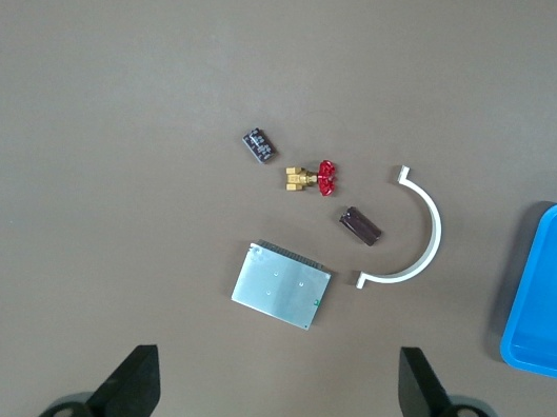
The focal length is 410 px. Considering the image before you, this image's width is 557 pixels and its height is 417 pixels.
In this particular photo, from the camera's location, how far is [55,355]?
743 mm

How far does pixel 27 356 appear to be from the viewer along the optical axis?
0.751m

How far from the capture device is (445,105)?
1.922 ft

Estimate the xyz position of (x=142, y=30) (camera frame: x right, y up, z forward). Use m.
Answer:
(-0.206, 0.272, 0.637)

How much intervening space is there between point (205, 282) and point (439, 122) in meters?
0.446

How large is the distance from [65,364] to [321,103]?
63.5 centimetres

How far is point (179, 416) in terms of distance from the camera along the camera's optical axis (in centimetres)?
72.5

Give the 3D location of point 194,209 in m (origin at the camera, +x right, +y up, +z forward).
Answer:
(-0.134, -0.001, 0.667)

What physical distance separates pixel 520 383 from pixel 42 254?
82.5 cm

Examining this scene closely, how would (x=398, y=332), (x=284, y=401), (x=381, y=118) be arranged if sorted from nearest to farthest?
(x=381, y=118)
(x=398, y=332)
(x=284, y=401)

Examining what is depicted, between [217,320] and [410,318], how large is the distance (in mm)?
317

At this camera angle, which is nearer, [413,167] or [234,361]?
[413,167]

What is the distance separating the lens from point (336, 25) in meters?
0.594

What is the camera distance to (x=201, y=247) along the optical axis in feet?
2.213

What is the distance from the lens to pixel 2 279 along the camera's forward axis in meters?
0.736

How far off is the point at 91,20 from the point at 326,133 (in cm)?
40.3

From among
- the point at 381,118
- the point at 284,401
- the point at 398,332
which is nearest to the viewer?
the point at 381,118

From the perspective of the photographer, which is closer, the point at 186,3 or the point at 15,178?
the point at 186,3

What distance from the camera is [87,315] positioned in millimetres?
722

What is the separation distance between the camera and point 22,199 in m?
0.708

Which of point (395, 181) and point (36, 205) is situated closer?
point (395, 181)

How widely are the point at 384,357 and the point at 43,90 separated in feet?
2.296

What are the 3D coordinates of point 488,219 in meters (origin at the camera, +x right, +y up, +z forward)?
(0.319, -0.017, 0.599)
